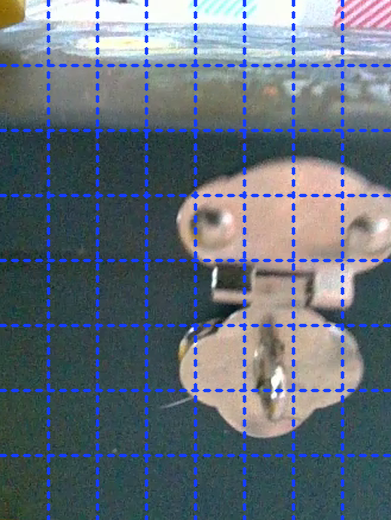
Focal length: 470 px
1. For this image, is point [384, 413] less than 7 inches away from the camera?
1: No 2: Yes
2
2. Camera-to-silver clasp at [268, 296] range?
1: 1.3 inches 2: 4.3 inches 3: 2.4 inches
3
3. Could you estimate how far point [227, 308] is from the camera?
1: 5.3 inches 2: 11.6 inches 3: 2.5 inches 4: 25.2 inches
3
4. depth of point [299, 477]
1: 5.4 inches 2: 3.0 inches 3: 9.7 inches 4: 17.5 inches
2
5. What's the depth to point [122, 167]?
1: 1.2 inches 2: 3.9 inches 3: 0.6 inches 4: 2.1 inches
4
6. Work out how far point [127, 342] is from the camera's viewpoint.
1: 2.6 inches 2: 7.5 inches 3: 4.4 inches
1
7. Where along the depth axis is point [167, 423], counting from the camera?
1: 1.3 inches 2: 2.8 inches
2
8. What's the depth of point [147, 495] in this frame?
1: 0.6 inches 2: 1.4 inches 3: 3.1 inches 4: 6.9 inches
3
